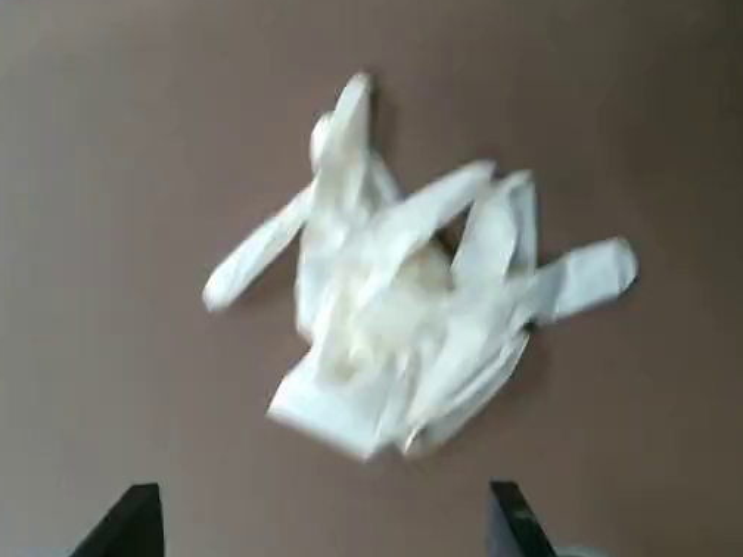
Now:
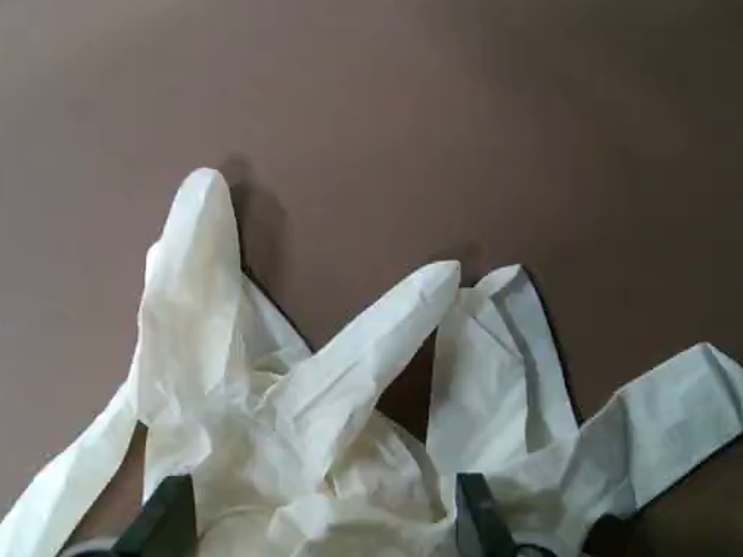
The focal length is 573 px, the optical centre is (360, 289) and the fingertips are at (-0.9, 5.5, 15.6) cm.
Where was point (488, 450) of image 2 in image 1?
[487, 269]
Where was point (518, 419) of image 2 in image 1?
[507, 257]
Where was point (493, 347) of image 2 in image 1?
[502, 216]
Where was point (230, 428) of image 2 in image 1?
[354, 232]
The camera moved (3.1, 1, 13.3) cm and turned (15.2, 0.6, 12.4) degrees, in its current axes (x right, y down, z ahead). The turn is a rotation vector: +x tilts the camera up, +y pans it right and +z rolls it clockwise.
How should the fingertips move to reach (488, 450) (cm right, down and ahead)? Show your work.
In image 1: (487, 269)
Lens distortion: small
Corrected for the turn = (487, 269) rotated by (-15.2, -0.6, -12.4) degrees = (492, 395)
Shift in y = 395 - 450 = -55 px
Pixels from centre = 395 - 289 = 106 px
Depth = (focal length * move down - pixels from centre * move ahead) / shift = (573 * 1 - 106 * 13.3) / (-55) = (573 - 1409.8) / (-55) = -836.8 / (-55) = 15.2 cm
Right of the camera = (x - centre x) * depth / focal length = (488 - 360) * 15.2 / 573 = 3.4 cm
Down from the camera = (y - centre y) * depth / focal length = (450 - 289) * 15.2 / 573 = 4.3 cm
Offset = (right, down, depth) - fingertips = (3.4, 4.3, 15.2) - (-0.9, 5.5, 15.6) = (4.3, -1.2, -0.4) cm
Is that point where the fingertips would close? maybe
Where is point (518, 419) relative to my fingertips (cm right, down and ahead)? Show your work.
In image 1: (507, 257)
Lens distortion: small
Corrected for the turn = (507, 257) rotated by (-15.2, -0.6, -12.4) degrees = (509, 379)
Shift in y = 379 - 419 = -40 px
Pixels from centre = 379 - 289 = 90 px
Depth = (focal length * move down - pixels from centre * move ahead) / shift = (573 * 1 - 90 * 13.3) / (-40) = (573 - 1197) / (-40) = -624 / (-40) = 15.6 cm
Right of the camera = (x - centre x) * depth / focal length = (518 - 360) * 15.6 / 573 = 4.3 cm
Down from the camera = (y - centre y) * depth / focal length = (419 - 289) * 15.6 / 573 = 3.5 cm
Offset = (right, down, depth) - fingertips = (4.3, 3.5, 15.6) - (-0.9, 5.5, 15.6) = (5.2, -2.0, 0.0) cm
Is that point where the fingertips would close? no
